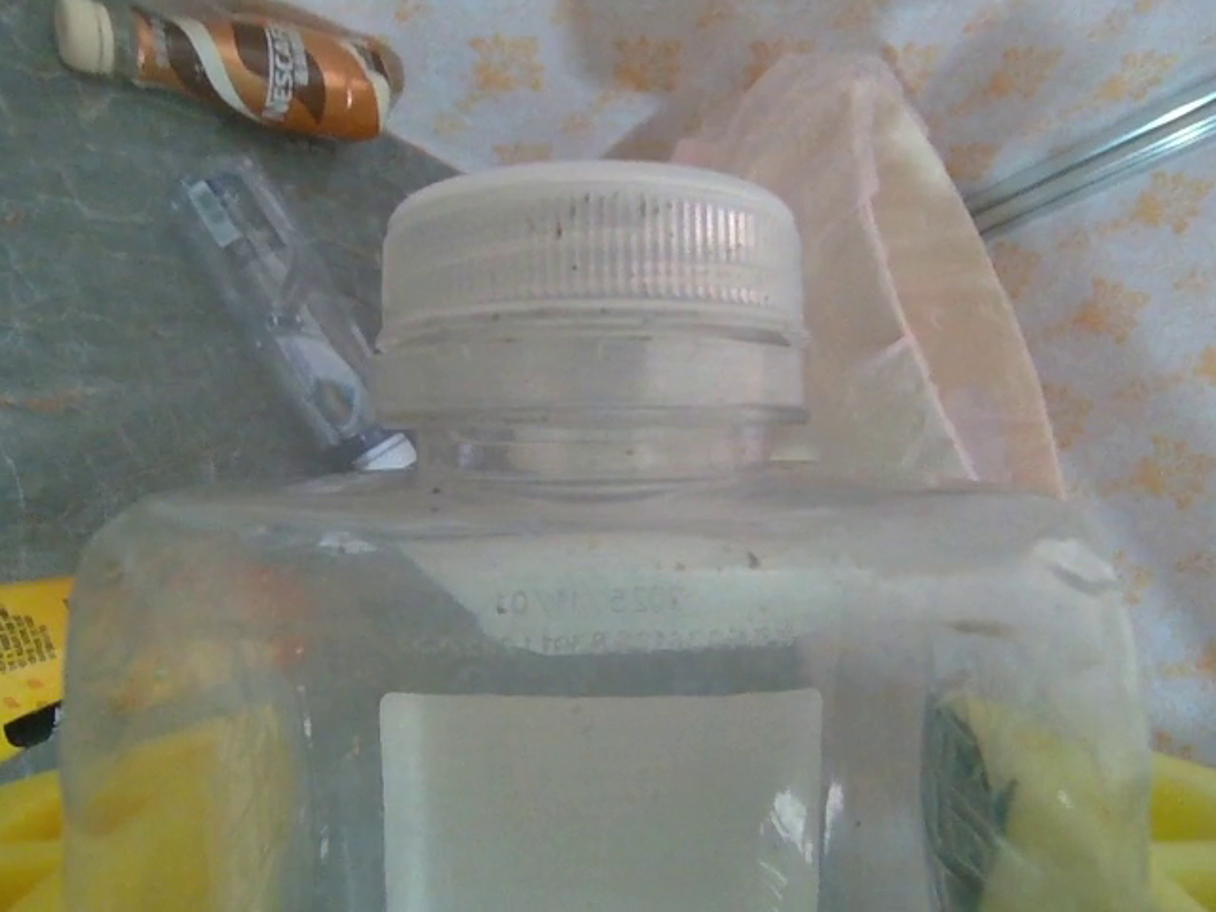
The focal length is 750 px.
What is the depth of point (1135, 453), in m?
0.587
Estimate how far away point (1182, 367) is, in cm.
57.5
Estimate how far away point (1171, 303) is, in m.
0.587
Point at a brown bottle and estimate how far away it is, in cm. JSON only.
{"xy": [293, 76], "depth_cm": 41.4}
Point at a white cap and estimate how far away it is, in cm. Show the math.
Location: (90, 46)
Endpoints: (56, 37), (113, 37)
Apparent span = 113 - 56 = 57 px
Actual span ≈ 2.6 cm
Depth = focal length × actual span / apparent span = 750 × 2.6 / 57 = 34.2 cm
